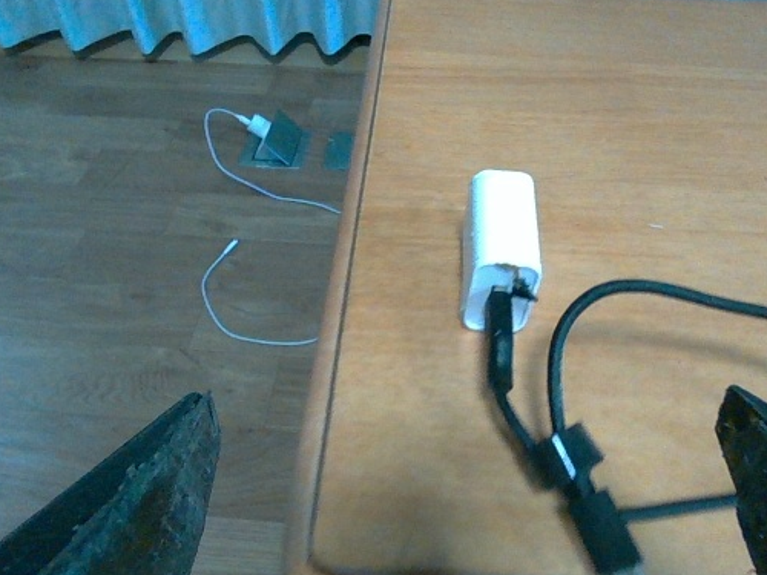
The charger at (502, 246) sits 12 centimeters from the gripper's fingertips.
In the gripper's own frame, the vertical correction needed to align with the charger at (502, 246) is 2 centimeters down.
